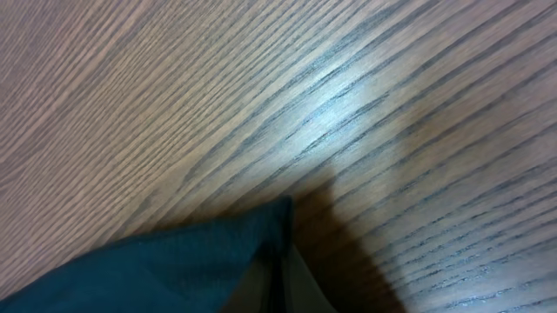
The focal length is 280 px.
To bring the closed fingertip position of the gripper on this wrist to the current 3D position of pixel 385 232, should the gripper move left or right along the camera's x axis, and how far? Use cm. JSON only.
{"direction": "right", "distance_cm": 5.3}

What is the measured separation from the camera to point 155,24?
0.161 meters

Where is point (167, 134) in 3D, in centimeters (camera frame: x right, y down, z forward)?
(-6.5, -1.3, 16.9)

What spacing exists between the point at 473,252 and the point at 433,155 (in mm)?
46

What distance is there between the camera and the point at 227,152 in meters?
0.157

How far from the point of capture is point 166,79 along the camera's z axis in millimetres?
164

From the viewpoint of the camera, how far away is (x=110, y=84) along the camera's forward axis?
0.178 metres

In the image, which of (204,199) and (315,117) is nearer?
(315,117)

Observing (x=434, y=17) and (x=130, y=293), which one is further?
(x=130, y=293)

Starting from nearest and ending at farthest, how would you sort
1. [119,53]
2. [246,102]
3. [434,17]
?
[434,17] < [246,102] < [119,53]

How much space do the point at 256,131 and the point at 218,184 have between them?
3.9 cm

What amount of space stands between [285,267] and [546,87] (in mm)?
119

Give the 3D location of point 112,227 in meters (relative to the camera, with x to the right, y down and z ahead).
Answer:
(-0.114, 0.050, 0.196)

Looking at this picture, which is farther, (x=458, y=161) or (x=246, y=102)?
(x=246, y=102)

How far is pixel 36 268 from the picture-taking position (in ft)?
0.764

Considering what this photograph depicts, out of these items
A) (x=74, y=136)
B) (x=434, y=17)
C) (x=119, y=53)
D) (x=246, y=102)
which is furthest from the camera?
(x=74, y=136)

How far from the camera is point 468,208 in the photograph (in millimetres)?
121

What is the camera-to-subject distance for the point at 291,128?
0.143 metres

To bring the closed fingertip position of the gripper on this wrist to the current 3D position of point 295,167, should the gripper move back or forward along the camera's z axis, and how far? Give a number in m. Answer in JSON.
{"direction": "forward", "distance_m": 0.050}

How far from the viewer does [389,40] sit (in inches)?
4.81

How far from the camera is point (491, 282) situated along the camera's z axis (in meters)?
0.122

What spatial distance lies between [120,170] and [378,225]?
162 millimetres

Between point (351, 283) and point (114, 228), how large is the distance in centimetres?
16.0

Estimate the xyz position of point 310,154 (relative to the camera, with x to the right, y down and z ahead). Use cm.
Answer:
(1.7, -0.1, 14.1)

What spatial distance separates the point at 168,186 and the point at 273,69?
9.6 cm

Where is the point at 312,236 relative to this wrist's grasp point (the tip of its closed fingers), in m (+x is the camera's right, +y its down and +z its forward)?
(0.019, 0.007, 0.052)

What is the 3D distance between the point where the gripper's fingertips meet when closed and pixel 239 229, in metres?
0.065
